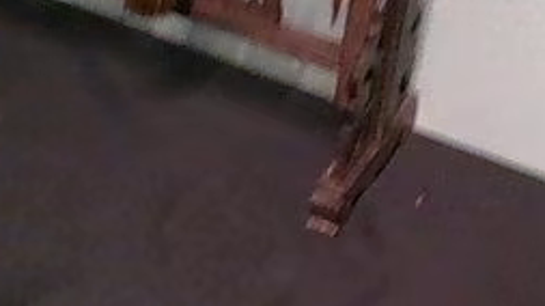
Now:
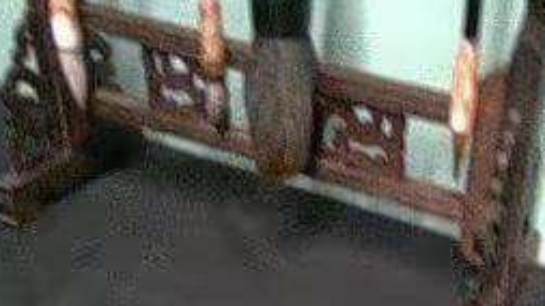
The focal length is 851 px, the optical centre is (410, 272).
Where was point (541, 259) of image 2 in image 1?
[419, 122]
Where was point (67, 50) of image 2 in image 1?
out of view
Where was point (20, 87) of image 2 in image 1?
out of view
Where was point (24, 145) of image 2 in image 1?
out of view
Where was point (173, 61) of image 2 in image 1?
out of view
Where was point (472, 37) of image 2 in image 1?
out of view
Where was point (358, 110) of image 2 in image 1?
out of view
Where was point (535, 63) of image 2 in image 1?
out of view
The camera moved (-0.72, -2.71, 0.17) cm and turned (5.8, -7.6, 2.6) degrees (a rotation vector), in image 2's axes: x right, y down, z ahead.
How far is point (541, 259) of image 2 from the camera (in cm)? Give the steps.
In image 1: (419, 122)
Lens distortion: small
Without the rotation = (419, 122) rotated by (-5.8, 7.6, -2.6) degrees = (527, 206)
Shift in y = 206 − 259 = -53 px
Pixels from centre = 206 − 272 = -66 px
Depth = (focal length × move down − pixels from centre × move ahead) ÷ shift = (851 × (-2.71) − (-66) × 0.17) ÷ (-53) = (-2306.21 − (-11.22)) ÷ (-53) = -2294.99 ÷ (-53) = 43.3 cm
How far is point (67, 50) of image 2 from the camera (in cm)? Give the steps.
In image 1: out of view, so can't triangulate
Depth by eye ≈ 40.6 cm
